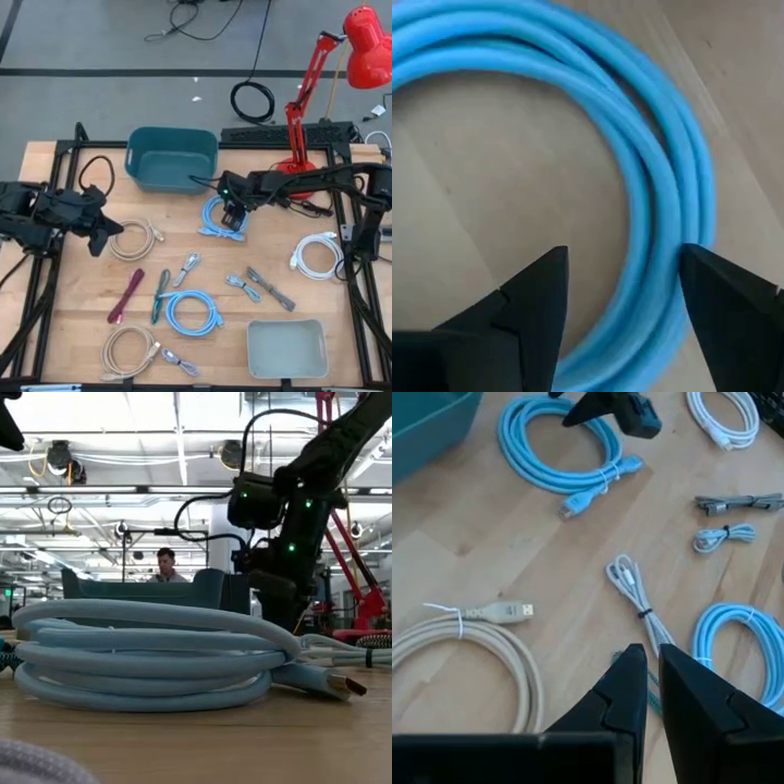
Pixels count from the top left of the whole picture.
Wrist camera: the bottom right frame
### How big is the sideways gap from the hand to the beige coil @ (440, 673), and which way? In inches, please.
left by 5.8 inches

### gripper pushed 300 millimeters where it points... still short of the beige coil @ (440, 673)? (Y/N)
N

